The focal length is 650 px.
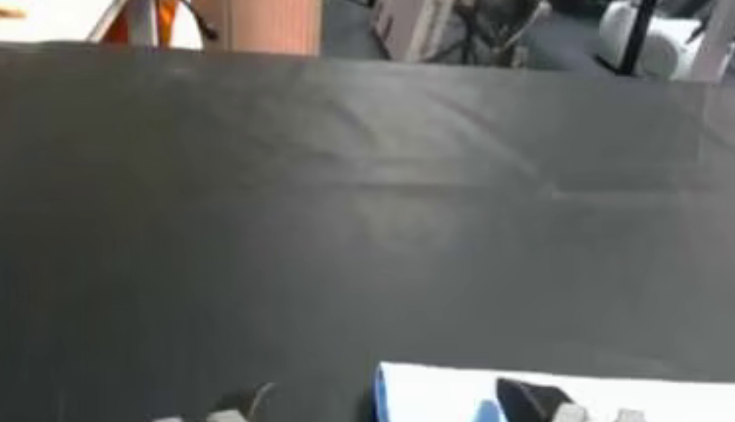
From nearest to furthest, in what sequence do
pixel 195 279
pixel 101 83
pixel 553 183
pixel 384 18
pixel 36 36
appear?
pixel 195 279
pixel 553 183
pixel 101 83
pixel 36 36
pixel 384 18

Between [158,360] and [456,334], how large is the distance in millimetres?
124

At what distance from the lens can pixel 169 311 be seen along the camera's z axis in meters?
0.272

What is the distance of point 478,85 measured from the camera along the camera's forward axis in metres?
0.504

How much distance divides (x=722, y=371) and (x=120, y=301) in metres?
0.260

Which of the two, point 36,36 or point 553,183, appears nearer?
point 553,183

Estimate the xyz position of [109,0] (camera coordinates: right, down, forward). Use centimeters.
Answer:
(-25.8, -20.8, 64.9)

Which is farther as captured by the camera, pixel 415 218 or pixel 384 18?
pixel 384 18

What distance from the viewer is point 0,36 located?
1.644ft

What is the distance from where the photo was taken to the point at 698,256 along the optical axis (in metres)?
0.344

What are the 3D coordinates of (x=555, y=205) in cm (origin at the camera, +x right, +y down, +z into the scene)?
(10.8, -0.3, 37.4)

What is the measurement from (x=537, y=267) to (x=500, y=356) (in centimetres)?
6.9

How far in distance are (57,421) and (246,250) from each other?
11.7 cm

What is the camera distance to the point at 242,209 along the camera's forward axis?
1.112ft

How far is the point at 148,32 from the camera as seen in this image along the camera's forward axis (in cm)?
100.0

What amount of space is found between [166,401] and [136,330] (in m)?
0.040

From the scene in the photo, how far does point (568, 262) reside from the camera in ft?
1.081

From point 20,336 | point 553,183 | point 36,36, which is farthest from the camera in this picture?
point 36,36

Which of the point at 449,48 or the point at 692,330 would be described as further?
the point at 449,48

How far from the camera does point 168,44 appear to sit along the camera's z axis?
105.4 centimetres

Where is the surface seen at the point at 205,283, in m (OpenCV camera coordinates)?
(-0.073, 0.033, 0.288)

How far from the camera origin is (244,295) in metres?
0.285

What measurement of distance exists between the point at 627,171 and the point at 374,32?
2810mm
